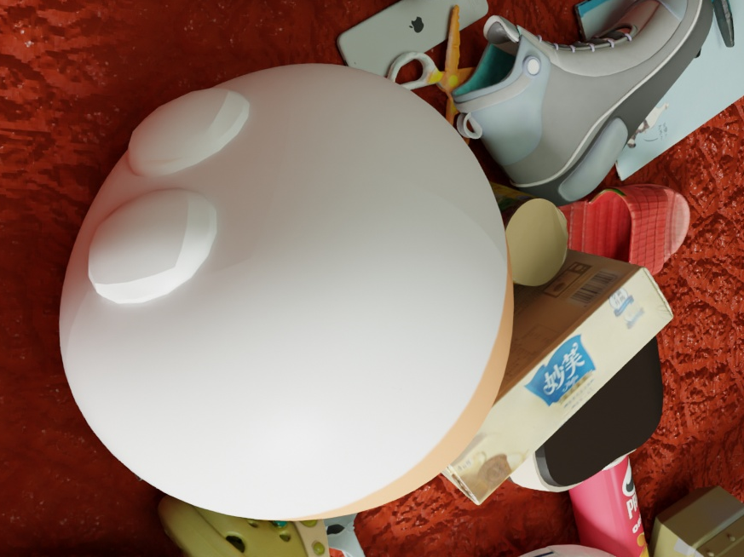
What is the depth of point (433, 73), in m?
0.64
